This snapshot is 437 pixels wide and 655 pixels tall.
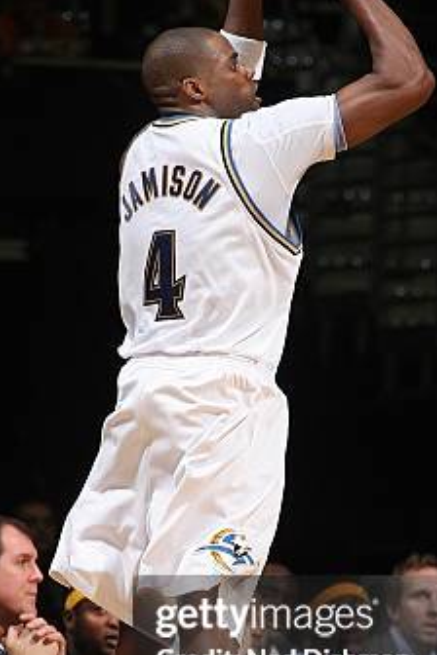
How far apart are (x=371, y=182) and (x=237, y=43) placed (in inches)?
491

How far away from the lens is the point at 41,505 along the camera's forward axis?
19914 millimetres

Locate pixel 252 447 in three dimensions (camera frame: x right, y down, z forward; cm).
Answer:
(9, 33, 1193)

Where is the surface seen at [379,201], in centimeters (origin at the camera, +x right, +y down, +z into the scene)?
(92, -72, 2460)

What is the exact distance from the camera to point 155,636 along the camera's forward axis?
11.9m

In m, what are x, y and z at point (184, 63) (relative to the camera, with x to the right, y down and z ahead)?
(-0.10, -0.75, 12.28)

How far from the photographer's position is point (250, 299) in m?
12.0

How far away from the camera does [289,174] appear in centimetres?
1194

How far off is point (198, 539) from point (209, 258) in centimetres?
81

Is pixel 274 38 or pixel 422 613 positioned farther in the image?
pixel 274 38

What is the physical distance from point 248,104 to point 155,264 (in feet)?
2.17

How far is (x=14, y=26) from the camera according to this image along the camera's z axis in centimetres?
2430

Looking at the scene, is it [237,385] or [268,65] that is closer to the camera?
[237,385]

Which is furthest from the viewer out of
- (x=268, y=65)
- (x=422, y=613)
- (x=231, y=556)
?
(x=268, y=65)

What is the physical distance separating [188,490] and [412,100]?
1.23 metres

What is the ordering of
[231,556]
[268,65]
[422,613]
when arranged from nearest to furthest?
[231,556] → [422,613] → [268,65]

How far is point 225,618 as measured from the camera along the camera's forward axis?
12.0 m

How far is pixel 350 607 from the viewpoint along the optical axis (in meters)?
15.4

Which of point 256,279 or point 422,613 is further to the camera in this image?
point 422,613

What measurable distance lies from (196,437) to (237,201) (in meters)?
0.69

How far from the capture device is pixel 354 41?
26339 mm

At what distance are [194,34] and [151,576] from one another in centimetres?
161

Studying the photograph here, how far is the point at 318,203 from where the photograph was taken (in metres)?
24.7
